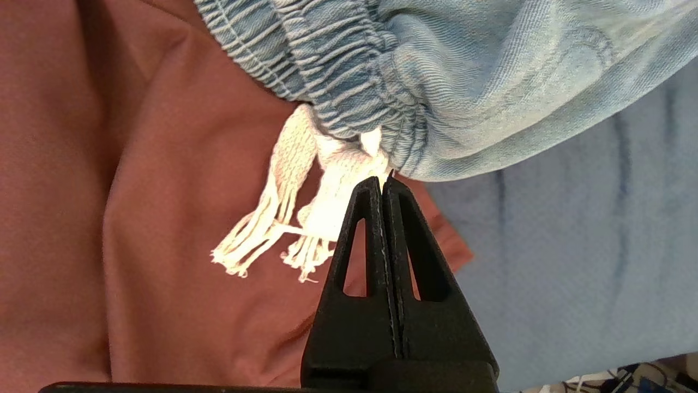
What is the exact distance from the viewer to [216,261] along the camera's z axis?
0.668ft

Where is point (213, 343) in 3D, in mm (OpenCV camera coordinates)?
(-81, 84, 207)

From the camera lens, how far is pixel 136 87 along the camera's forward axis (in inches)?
7.01

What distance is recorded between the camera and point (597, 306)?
337 mm

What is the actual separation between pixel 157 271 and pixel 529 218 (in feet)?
0.903

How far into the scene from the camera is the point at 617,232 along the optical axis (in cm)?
33.0

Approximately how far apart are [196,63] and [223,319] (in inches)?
5.59

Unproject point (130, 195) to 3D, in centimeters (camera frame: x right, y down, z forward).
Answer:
(-11.3, -0.2, 18.0)

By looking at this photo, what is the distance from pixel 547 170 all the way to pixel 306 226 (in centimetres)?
21.1

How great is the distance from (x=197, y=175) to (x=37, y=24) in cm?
9.4

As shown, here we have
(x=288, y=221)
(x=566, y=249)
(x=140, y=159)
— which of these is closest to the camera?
(x=140, y=159)

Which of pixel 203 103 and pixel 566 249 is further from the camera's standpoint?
pixel 566 249

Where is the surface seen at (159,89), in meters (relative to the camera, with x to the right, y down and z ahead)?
(-0.095, -0.055, 0.174)

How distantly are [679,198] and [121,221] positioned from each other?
1.554 feet

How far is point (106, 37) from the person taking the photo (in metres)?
0.173

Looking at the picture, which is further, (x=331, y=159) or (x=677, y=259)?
(x=677, y=259)

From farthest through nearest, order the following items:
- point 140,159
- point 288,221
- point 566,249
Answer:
point 566,249 → point 288,221 → point 140,159

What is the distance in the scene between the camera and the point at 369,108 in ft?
0.536

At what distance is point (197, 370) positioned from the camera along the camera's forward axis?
20.4 centimetres

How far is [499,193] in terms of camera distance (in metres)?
0.286

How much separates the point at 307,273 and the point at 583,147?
0.256 metres

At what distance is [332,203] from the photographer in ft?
0.636

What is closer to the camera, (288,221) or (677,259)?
(288,221)
